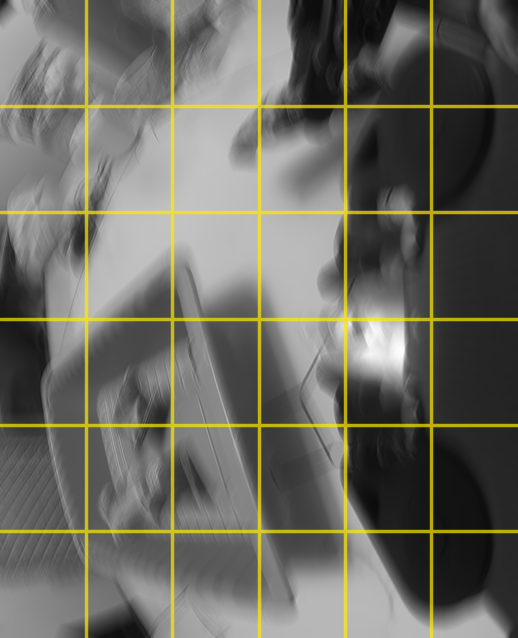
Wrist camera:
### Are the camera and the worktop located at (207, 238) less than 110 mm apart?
No

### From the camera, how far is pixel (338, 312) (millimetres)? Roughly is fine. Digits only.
168

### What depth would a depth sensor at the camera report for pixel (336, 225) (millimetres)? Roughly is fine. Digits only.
187

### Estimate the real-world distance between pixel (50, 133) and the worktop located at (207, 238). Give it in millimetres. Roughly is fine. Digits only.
392

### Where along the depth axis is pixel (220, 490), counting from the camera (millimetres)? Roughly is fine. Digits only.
207

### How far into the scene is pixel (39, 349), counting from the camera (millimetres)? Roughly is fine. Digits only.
1082

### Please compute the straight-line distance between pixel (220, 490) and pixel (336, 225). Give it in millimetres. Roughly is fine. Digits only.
214

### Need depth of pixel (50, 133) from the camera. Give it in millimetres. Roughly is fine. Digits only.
329

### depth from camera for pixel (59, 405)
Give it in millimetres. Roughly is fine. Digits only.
283

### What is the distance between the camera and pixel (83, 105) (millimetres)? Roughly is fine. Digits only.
332

